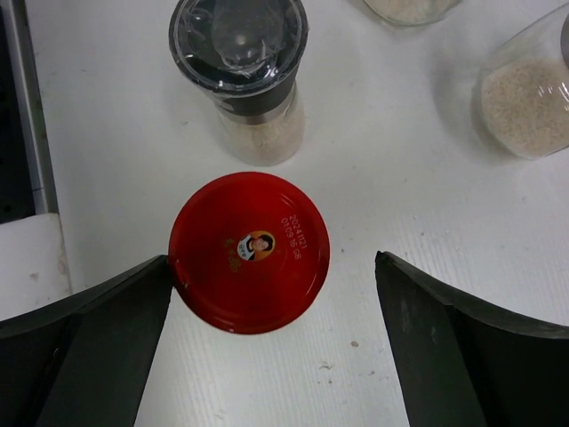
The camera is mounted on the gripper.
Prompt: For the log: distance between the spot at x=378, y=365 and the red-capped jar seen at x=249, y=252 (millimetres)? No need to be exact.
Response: 173 millimeters

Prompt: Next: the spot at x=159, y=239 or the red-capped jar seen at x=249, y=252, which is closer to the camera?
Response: the red-capped jar seen at x=249, y=252

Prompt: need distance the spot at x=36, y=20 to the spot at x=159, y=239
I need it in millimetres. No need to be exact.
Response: 218 millimeters

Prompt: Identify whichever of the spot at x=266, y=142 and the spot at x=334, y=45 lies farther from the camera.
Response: the spot at x=334, y=45

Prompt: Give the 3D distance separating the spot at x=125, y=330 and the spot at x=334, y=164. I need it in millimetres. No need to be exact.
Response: 204 millimeters

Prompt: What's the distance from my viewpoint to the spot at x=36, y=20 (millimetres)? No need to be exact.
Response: 296 millimeters

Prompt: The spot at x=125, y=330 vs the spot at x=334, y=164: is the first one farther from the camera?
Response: no

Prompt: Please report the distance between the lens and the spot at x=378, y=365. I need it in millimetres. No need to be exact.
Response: 257 millimeters

